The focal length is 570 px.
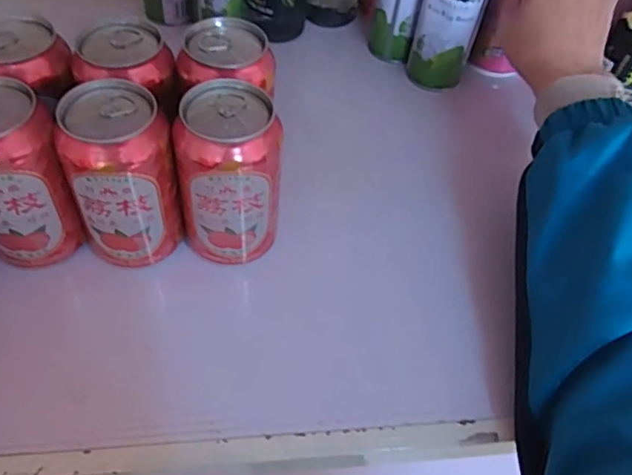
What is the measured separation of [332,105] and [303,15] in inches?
4.45

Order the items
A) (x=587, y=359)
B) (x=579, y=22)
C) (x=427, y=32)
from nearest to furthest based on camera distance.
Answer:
(x=587, y=359) → (x=579, y=22) → (x=427, y=32)

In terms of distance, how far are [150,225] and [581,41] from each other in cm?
33.1

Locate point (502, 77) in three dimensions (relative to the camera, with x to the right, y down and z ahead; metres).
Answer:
(0.184, -0.158, 0.579)

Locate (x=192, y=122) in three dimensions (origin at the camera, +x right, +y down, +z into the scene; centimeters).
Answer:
(-7.1, -6.5, 32.6)

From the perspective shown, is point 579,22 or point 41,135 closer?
point 41,135

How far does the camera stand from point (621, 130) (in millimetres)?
358

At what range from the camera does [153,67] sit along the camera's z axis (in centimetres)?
35.3

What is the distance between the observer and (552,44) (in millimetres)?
423

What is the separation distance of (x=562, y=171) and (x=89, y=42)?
0.305 m

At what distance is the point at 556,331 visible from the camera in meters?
0.325

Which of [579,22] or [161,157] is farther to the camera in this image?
[579,22]

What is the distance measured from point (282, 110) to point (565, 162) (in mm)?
370

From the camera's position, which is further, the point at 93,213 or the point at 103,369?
the point at 103,369

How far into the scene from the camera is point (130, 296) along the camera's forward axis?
45.9cm

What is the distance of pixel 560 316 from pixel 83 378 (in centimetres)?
34.1

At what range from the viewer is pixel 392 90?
0.624 meters

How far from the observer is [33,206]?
1.078 ft

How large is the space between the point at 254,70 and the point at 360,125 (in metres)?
0.294

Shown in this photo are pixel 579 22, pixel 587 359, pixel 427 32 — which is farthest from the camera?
pixel 427 32

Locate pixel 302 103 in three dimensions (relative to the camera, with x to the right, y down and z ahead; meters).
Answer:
(-0.017, -0.152, 0.658)

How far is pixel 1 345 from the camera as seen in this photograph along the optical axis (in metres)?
0.377

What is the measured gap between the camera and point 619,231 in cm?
31.8
